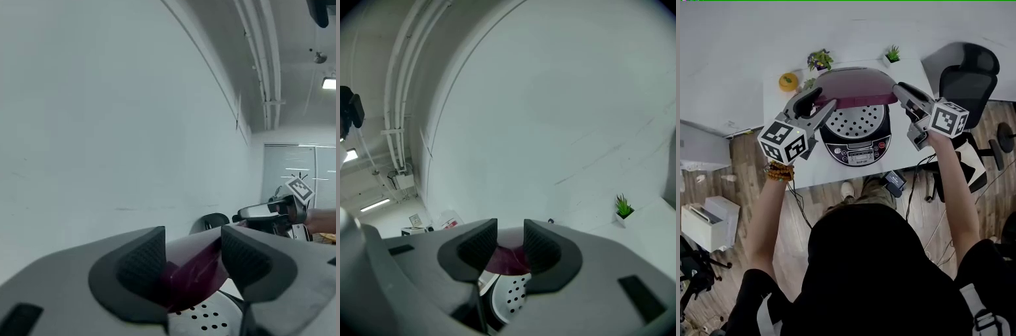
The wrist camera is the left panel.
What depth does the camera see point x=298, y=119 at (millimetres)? 1839
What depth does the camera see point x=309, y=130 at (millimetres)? 1661
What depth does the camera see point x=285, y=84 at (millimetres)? 1713
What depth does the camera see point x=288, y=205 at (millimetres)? 190
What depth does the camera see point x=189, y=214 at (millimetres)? 779
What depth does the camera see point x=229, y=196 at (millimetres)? 1394
